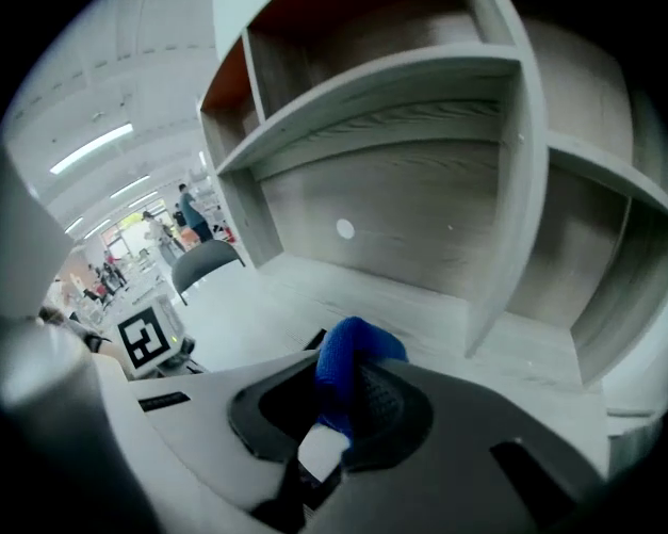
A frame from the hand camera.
Point 324,219 lies at roughly 16.3 in from the camera.
Relative to the camera, point 411,222 sits at a depth of 10.9 in.
The scene depth at point 474,290 is 9.5 in.
Relative to the camera, point 390,295 sits at a depth of 13.0 in.
The estimated depth of point 470,336 from the camera is 7.8 in.
The distance from the camera to point 292,235 is 21.1 in.
Point 278,259 has a depth from the camera of 22.7 in.
